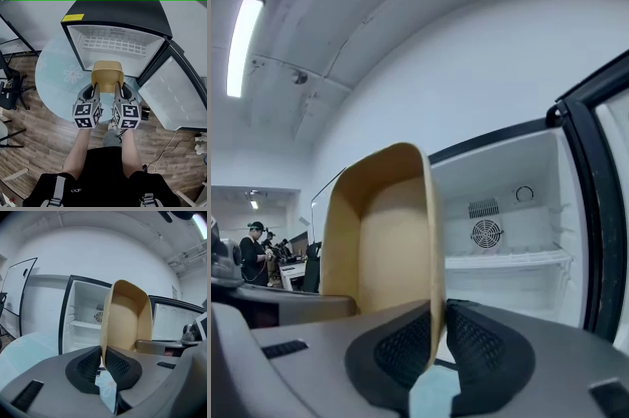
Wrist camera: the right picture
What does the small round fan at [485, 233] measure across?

8.4 centimeters.

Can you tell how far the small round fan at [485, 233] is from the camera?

42.7 centimeters.

